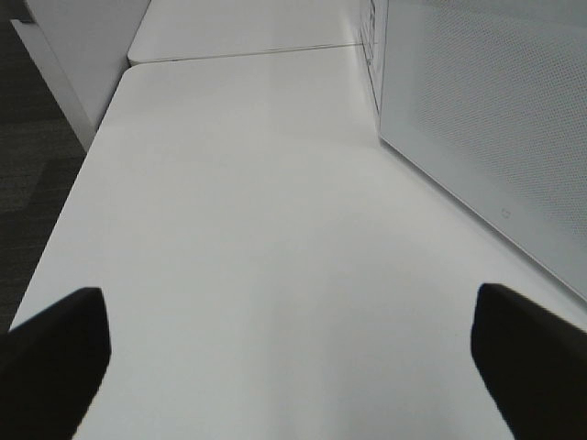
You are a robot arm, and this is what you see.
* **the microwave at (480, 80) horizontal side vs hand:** Right.
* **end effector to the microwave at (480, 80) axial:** 0.27 m.
